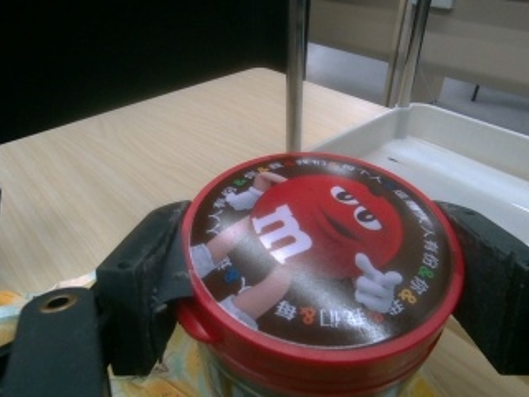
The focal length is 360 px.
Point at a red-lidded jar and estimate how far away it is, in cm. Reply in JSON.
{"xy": [324, 260], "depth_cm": 7.6}
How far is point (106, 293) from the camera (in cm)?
6.5
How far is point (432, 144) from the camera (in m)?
0.392
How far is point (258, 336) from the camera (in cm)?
6.3
